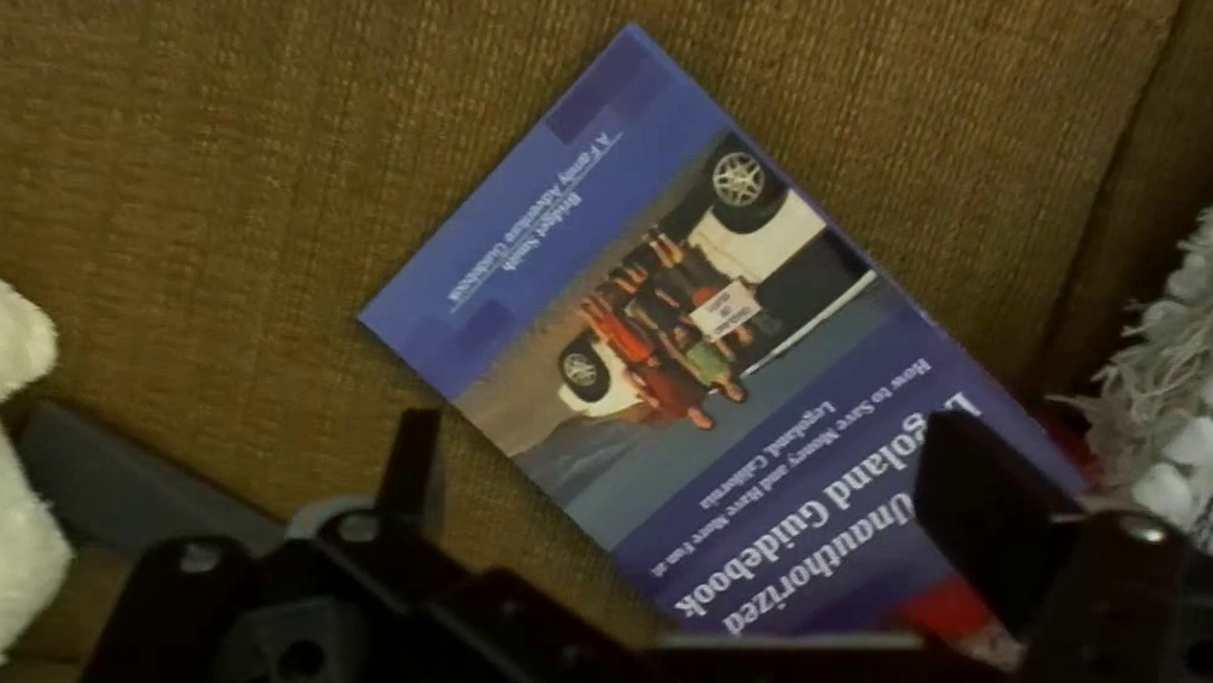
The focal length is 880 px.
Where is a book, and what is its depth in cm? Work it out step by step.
Pixel: (640, 307)
Edges: (495, 169), (978, 637)
Size in the image = √((978 − 495)² + (637 − 169)²) = 673 px
Physical size ≈ 26.1 cm
Depth = focal length × physical size ÷ size in the image = 880 × 26.1 ÷ 673 = 34.1 cm
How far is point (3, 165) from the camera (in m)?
0.355
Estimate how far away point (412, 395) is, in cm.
36.9
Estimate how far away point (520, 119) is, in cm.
34.4
